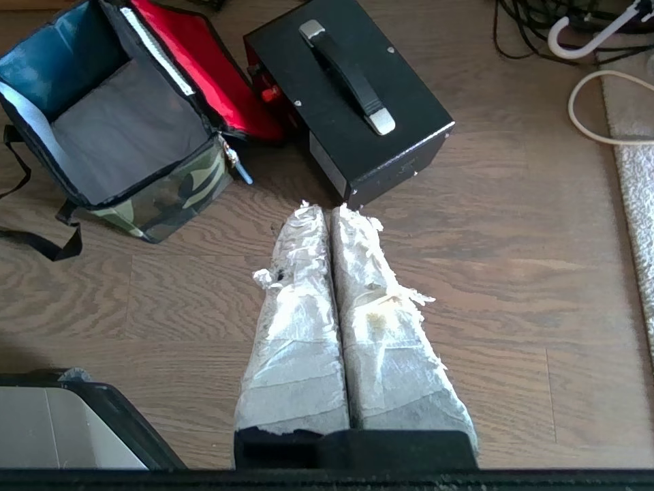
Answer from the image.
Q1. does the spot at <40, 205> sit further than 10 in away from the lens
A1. Yes.

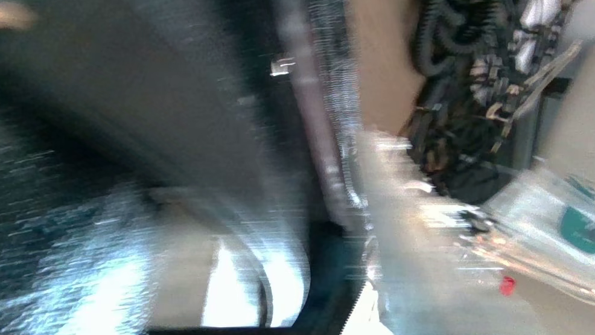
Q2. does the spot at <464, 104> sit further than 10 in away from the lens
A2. Yes.

